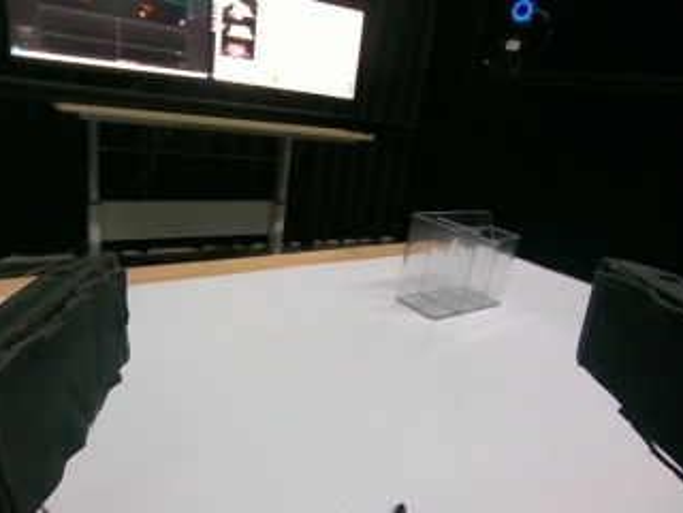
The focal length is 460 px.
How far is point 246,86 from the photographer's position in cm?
176.9

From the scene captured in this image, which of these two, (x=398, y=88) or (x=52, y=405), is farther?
(x=398, y=88)

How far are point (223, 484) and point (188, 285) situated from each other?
272 mm

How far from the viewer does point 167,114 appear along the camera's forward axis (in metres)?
1.229

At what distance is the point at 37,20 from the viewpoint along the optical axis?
4.300 ft

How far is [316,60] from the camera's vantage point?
186.8 cm

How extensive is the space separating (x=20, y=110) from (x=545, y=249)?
6.245ft

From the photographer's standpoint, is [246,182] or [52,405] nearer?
[52,405]

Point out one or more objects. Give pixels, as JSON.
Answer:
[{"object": "clear holder", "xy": [457, 263]}]

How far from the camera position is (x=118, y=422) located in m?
0.273

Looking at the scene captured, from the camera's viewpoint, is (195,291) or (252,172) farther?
(252,172)

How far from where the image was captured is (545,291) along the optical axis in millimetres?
651

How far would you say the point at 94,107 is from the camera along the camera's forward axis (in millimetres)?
1130

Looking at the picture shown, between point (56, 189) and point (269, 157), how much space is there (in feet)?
3.225

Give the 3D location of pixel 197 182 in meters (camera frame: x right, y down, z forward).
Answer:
(-0.675, -0.344, 2.122)

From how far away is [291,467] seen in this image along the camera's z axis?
26.6cm

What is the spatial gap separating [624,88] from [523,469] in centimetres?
109.8

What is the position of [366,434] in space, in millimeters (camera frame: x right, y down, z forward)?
(15, 117, 305)
